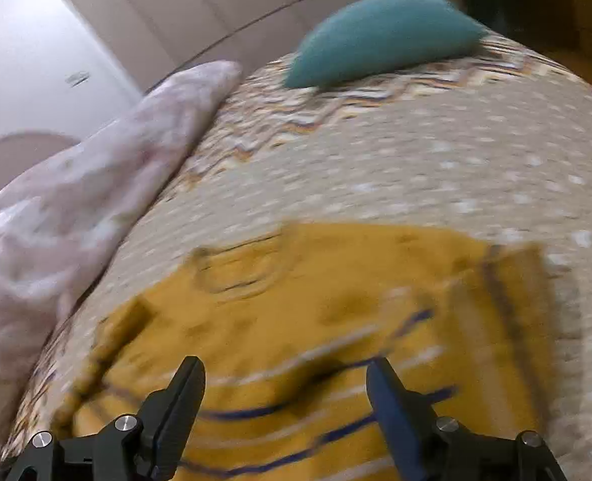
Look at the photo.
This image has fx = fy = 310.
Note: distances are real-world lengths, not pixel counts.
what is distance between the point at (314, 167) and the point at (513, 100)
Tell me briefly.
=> roughly 277 millimetres
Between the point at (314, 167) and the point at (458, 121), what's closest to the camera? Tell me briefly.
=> The point at (458, 121) is nearer the lens.
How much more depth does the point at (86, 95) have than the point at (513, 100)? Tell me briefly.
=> Estimated 1275 millimetres.
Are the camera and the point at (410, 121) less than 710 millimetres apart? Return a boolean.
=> True
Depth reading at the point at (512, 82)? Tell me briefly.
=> It's roughly 313 millimetres from the lens.
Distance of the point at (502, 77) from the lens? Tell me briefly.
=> The point at (502, 77) sits about 339 millimetres away.
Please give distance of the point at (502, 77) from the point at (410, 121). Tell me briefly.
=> About 196 millimetres.
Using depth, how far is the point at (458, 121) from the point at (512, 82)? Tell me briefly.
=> 148 millimetres or so.
